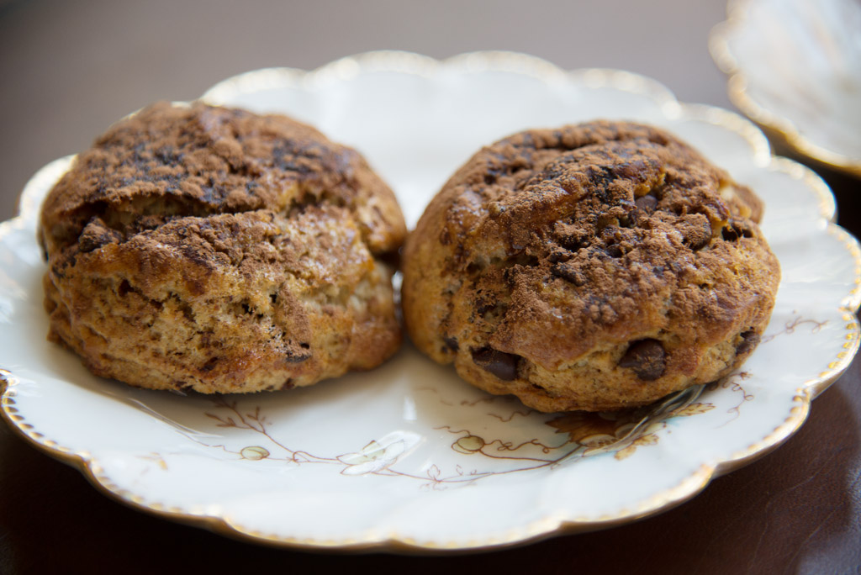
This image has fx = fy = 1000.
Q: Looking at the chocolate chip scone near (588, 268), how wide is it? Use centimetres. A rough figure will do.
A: about 8 centimetres
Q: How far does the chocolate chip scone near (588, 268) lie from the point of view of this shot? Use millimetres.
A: about 195 millimetres
